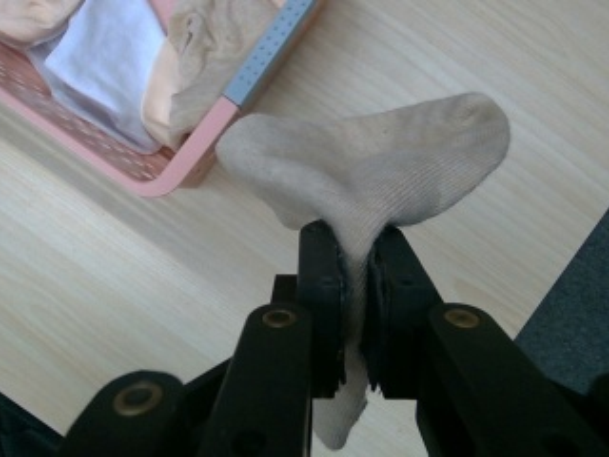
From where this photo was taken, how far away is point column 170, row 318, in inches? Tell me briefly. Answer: The z-distance from the camera to point column 170, row 318 is 11.6 in.
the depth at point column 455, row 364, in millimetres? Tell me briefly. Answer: Relative to the camera, point column 455, row 364 sits at a depth of 60 mm.
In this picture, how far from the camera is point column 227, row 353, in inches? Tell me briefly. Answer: Relative to the camera, point column 227, row 353 sits at a depth of 11.6 in.
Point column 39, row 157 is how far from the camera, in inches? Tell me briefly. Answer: The camera is separated from point column 39, row 157 by 11.6 in.
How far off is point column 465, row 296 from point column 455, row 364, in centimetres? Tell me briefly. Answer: Measured in 3D, the distance from point column 455, row 364 to point column 465, row 296 is 24.8 cm.
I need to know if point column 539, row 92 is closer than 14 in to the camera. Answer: Yes
